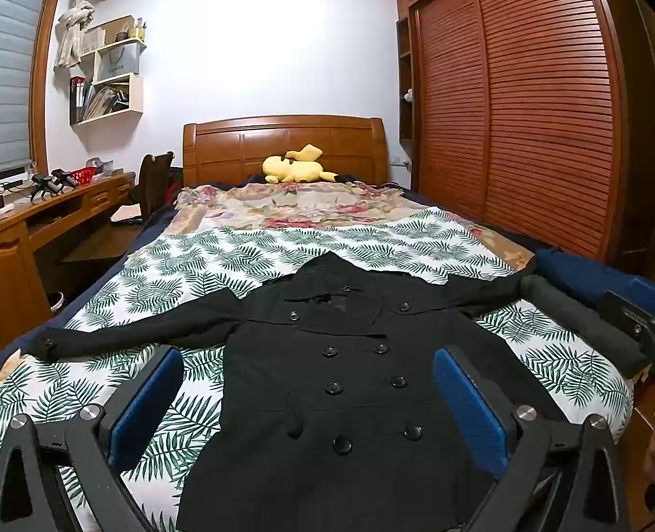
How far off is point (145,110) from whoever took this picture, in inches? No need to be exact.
70 in

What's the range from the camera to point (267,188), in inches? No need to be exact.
63 in

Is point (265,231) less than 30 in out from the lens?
no

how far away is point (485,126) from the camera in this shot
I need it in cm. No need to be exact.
106 cm

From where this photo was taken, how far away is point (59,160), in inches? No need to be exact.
62 in

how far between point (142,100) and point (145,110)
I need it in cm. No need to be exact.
9 cm

